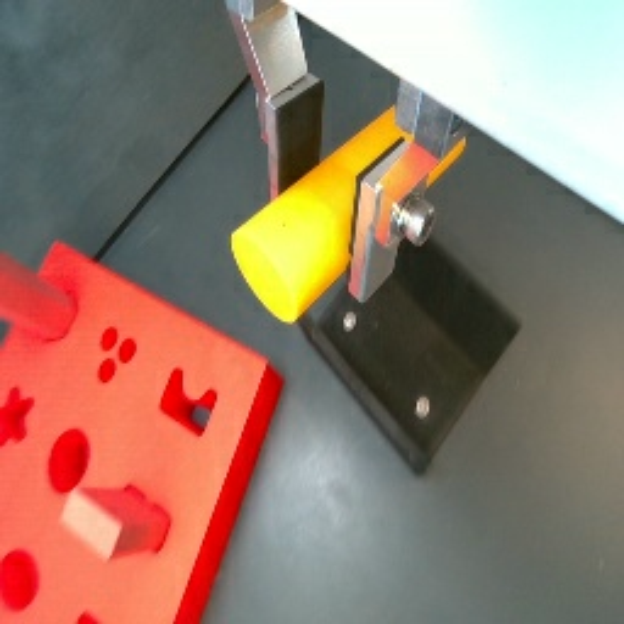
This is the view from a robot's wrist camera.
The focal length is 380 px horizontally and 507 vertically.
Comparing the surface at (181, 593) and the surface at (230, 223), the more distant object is the surface at (230, 223).
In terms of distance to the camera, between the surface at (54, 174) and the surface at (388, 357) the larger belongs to the surface at (54, 174).
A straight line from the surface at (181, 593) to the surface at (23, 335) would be 221 mm long.
